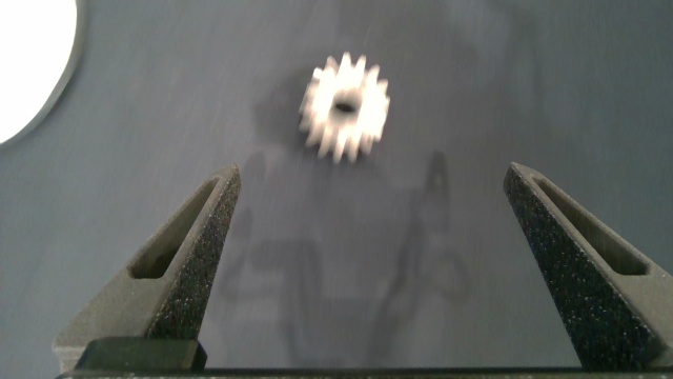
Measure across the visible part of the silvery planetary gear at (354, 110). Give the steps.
Real size: about 4.3 cm
Edges: (304, 97), (385, 118)
Size in pixels = sqrt((385 - 304)^2 + (118 - 97)^2) = 84 px
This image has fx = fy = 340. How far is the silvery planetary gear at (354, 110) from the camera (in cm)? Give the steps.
Depth = focal length * real size / size in pixels = 340 * 4.3 / 84 = 17.4 cm
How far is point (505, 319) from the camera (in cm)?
23.2
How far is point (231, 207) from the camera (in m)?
0.117
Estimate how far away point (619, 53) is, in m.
0.192
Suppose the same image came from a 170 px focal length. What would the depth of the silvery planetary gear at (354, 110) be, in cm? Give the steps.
Depth = focal length * real size / size in pixels = 170 * 4.3 / 84 = 8.7 cm
